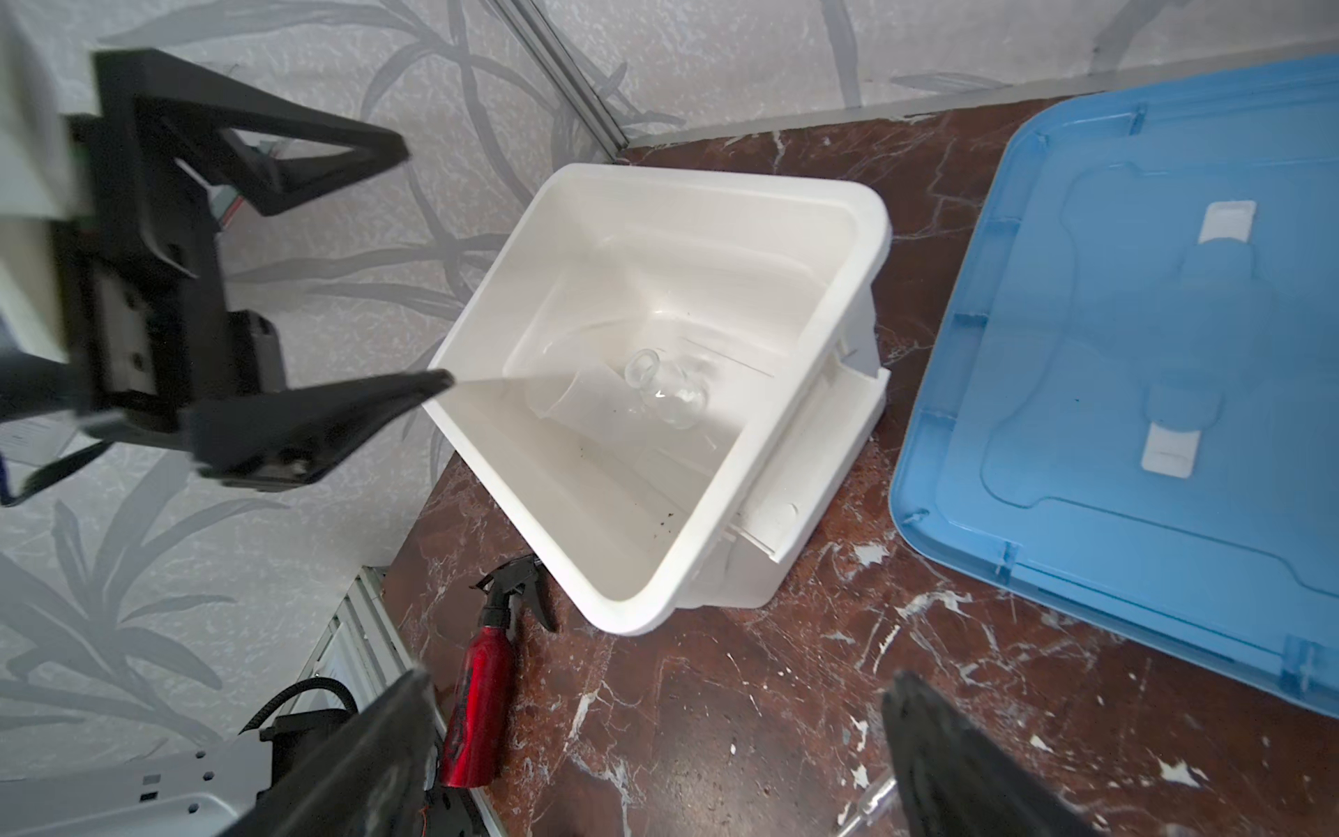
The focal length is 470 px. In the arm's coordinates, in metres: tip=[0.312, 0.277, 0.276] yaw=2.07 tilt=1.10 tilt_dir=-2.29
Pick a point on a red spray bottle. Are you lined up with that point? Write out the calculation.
Red spray bottle: at (476, 727)
Where the gripper would land if it went straight down: (895, 704)
Gap right in the image ≈ -0.340 m
Gap up in the image ≈ -0.012 m
Image right, in the arm's axes = (cos(yaw), sin(yaw)) = (cos(2.07), sin(2.07)) = (-0.479, 0.878)
Image up, in the arm's axes = (-sin(yaw), cos(yaw)) = (-0.878, -0.479)
Move = gap right × image right + gap up × image up = -0.340 × (-0.479, 0.878) + (-0.012) × (-0.878, -0.479) = (0.173, -0.293) m
Target = tip + move = (0.312, 0.277) + (0.173, -0.293) = (0.485, -0.016) m
Distance to move = √(0.173² + (-0.293)²) = 0.340 m
Lined up (within 0.02 m)? 0.340 ≥ 0.02, so no
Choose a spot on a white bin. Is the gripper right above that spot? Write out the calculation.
White bin: at (718, 268)
Where the gripper would land if it went straight down: (895, 704)
Gap right in the image ≈ -0.042 m
Gap up in the image ≈ 0.280 m
Image right, in the arm's axes = (cos(yaw), sin(yaw)) = (cos(2.07), sin(2.07)) = (-0.479, 0.878)
Image up, in the arm's axes = (-sin(yaw), cos(yaw)) = (-0.878, -0.479)
Move = gap right × image right + gap up × image up = -0.042 × (-0.479, 0.878) + 0.280 × (-0.878, -0.479) = (-0.226, -0.171) m
Target = tip + move = (0.312, 0.277) + (-0.226, -0.171) = (0.086, 0.106) m
Distance to move = √((-0.226)² + (-0.171)²) = 0.283 m
Lined up (within 0.02 m)? 0.283 ≥ 0.02, so no
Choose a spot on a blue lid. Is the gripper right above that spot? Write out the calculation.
Blue lid: at (1118, 469)
Where the gripper would land if it went straight down: (895, 704)
Gap right in the image ≈ 0.144 m
Gap up in the image ≈ 0.106 m
Image right, in the arm's axes = (cos(yaw), sin(yaw)) = (cos(2.07), sin(2.07)) = (-0.479, 0.878)
Image up, in the arm's axes = (-sin(yaw), cos(yaw)) = (-0.878, -0.479)
Move = gap right × image right + gap up × image up = 0.144 × (-0.479, 0.878) + 0.106 × (-0.878, -0.479) = (-0.162, 0.076) m
Target = tip + move = (0.312, 0.277) + (-0.162, 0.076) = (0.150, 0.353) m
Distance to move = √((-0.162)² + 0.076²) = 0.179 m
Lined up (within 0.02 m)? 0.179 ≥ 0.02, so no
